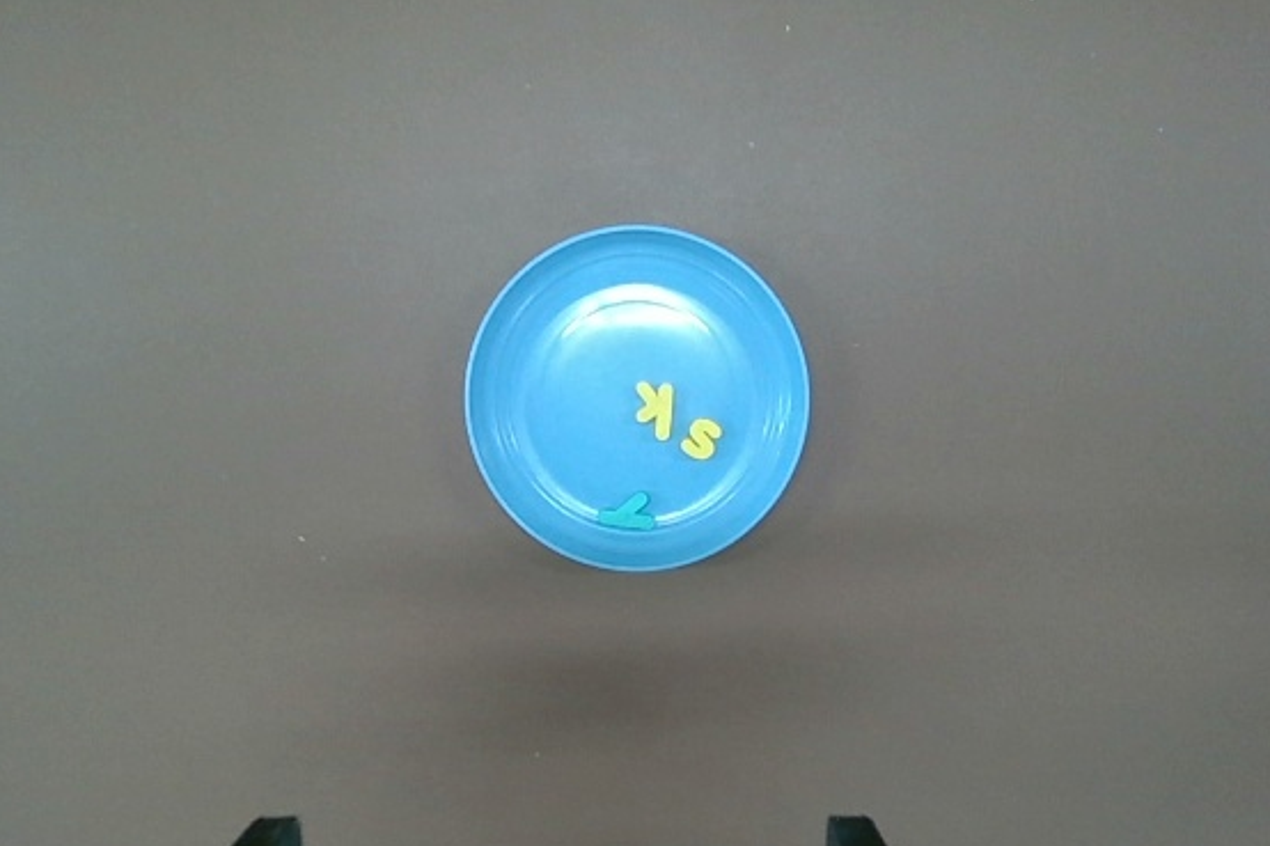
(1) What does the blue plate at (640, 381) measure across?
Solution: Around 7.7 inches across.
